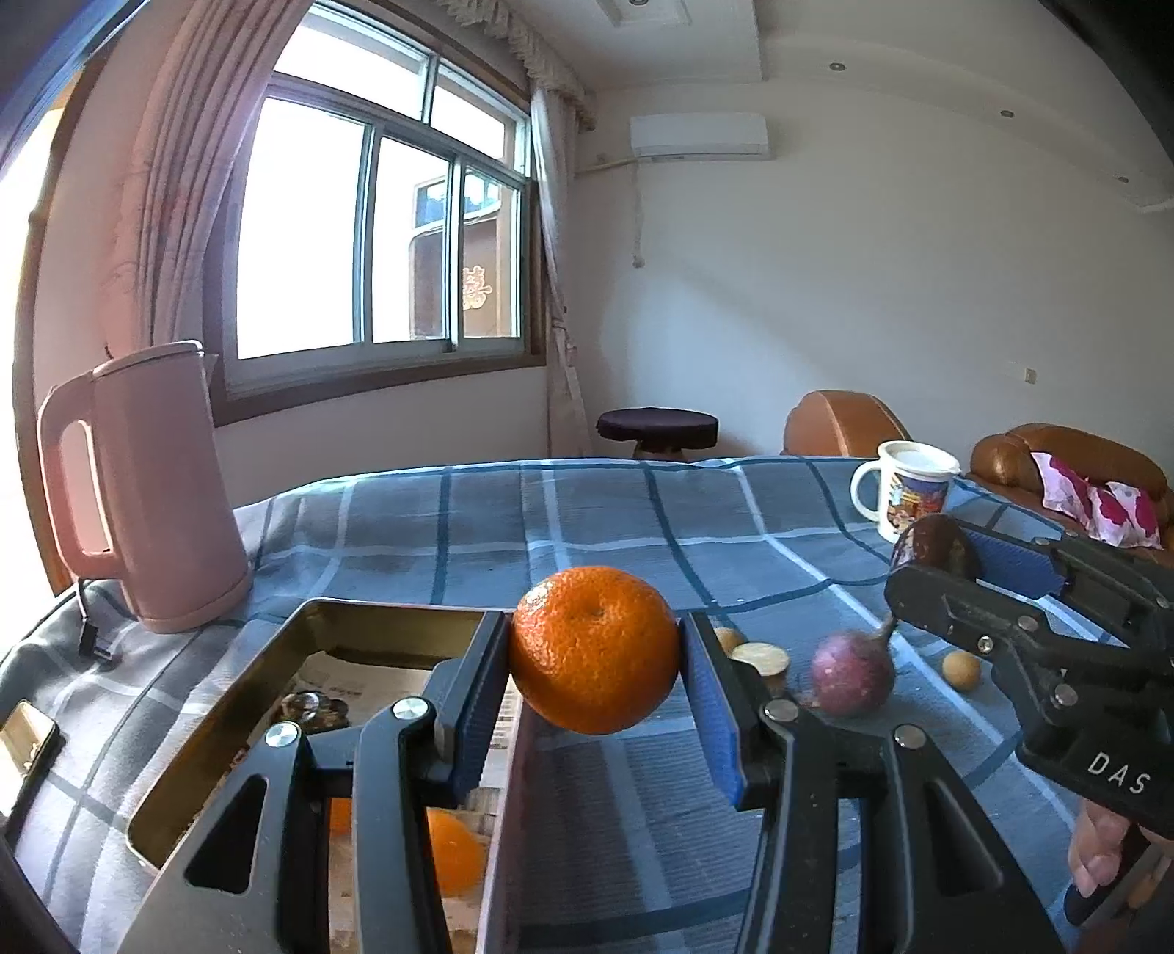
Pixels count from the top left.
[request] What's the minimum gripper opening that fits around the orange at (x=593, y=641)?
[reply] 4.3 cm
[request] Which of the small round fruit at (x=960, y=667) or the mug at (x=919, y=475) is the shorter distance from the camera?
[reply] The small round fruit
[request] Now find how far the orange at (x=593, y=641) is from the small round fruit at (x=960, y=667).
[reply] 26.2 cm
